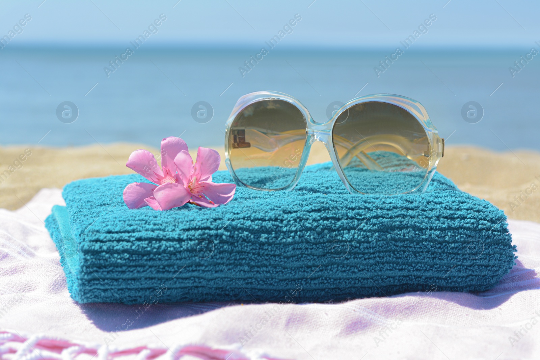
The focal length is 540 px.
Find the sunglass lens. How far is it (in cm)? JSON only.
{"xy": [382, 148], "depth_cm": 36.9}
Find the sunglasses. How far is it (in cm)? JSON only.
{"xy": [348, 140], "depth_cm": 37.1}
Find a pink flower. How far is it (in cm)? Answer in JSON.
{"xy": [176, 178], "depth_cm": 34.2}
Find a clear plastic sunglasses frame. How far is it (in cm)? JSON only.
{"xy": [327, 133], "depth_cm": 37.2}
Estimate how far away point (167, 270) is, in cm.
30.4
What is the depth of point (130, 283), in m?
0.304
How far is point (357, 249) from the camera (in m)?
0.314
